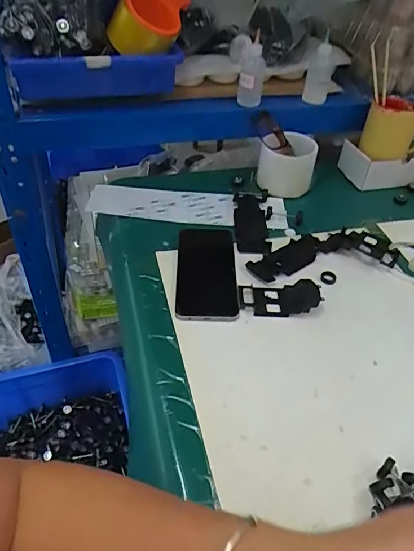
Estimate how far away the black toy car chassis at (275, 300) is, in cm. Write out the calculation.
Edge pixels: (240, 306), (323, 298)
Actual span across the view: about 9.9 cm
Apparent span = sqrt((323 - 240)^2 + (306 - 298)^2) = 83 px
Focal length: about 440 px
Distance = focal length * actual span / apparent span = 440 * 9.9 / 83 = 52.5 cm
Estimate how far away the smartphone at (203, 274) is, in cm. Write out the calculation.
Edge pixels: (207, 229), (207, 319)
Actual span across the view: about 11.6 cm
Apparent span = 319 - 229 = 90 px
Distance = focal length * actual span / apparent span = 440 * 11.6 / 90 = 56.7 cm
